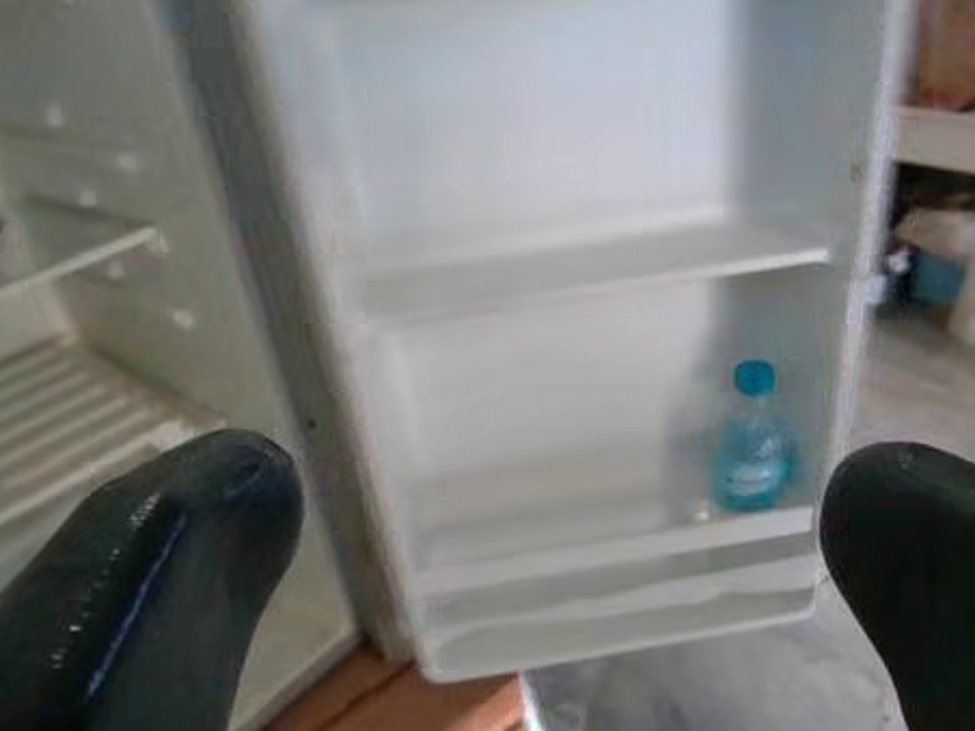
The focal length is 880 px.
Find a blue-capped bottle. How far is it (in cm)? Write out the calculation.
Location: (756, 449)
Opposite edges: (719, 436), (792, 436)
Size in pixels = 792 - 719 = 73 px
Real size ≈ 5.6 cm
Depth = focal length × real size / size in pixels = 880 × 5.6 / 73 = 67.5 cm
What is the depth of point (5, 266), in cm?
65.4
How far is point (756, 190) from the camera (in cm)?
60.0
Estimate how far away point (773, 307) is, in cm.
64.4
